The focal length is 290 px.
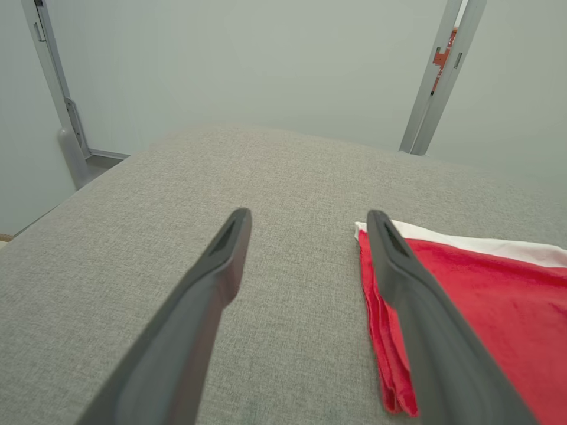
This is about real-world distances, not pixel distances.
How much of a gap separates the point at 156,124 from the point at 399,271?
0.96 metres

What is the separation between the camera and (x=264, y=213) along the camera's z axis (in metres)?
0.30

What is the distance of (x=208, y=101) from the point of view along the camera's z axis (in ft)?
2.69

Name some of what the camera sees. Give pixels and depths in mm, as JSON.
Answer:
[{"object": "shorts", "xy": [542, 319], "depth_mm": 193}]

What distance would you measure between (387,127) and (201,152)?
55.1 cm

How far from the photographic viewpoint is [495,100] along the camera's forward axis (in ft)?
2.15

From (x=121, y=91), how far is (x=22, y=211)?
1.384 ft

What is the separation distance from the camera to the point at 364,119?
757 mm

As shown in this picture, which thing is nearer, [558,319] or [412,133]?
[558,319]

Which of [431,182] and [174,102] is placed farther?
[174,102]

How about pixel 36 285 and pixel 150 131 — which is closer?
pixel 36 285

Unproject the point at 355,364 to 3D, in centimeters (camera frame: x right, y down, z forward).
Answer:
(4.9, 10.1, 19.1)

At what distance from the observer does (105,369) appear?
0.18 meters

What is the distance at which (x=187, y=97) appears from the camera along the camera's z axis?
2.701 ft

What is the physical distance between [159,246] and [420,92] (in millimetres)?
706

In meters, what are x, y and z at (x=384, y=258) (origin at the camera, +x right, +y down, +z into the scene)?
(0.030, 0.014, 0.083)

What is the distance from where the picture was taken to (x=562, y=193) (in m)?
0.39

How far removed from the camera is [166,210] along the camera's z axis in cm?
29.8
